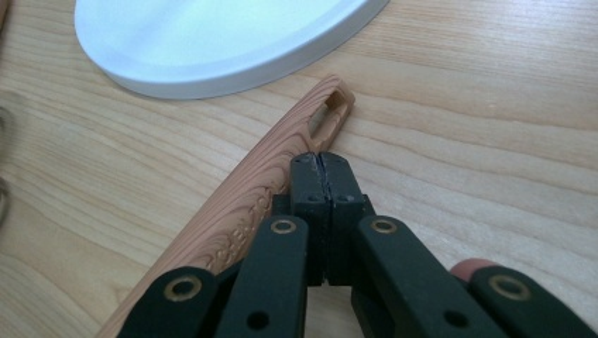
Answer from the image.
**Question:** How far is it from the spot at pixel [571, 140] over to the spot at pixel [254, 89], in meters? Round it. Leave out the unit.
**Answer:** 0.12

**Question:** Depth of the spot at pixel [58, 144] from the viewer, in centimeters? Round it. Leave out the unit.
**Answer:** 16

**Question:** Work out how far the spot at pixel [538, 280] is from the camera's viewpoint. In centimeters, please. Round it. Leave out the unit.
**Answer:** 9

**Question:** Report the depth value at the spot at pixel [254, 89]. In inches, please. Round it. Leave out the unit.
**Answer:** 6

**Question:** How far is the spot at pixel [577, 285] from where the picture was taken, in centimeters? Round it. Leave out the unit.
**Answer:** 8

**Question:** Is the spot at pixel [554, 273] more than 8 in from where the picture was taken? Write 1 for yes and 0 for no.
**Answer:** 0

